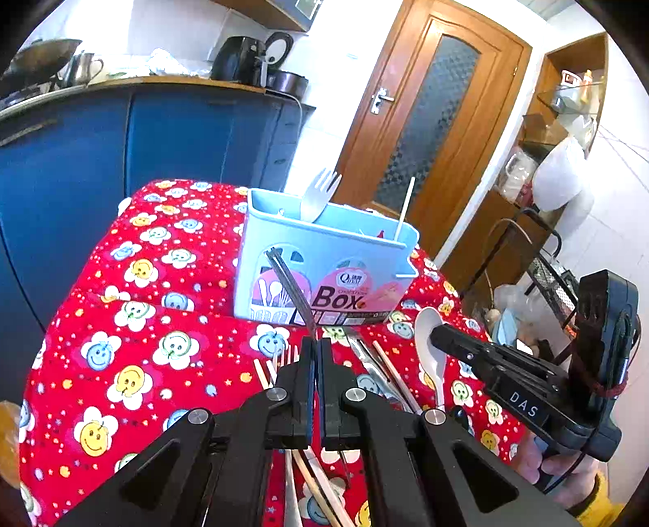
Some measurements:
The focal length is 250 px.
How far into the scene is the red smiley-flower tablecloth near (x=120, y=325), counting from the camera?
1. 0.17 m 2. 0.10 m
1.
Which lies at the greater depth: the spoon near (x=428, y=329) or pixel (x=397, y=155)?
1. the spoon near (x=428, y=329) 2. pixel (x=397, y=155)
2.
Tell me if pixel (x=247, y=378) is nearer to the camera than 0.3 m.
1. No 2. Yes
2.
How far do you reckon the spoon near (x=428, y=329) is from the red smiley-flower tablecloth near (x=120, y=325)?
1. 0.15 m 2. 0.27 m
2.
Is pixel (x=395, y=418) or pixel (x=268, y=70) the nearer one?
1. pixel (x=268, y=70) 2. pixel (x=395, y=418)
2.
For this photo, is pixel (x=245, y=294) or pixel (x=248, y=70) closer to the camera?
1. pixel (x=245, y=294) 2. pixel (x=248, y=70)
1.
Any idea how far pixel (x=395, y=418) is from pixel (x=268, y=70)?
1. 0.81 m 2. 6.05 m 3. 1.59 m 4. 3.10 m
3.
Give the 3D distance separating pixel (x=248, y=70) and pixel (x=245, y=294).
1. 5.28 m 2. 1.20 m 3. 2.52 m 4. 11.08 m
2.
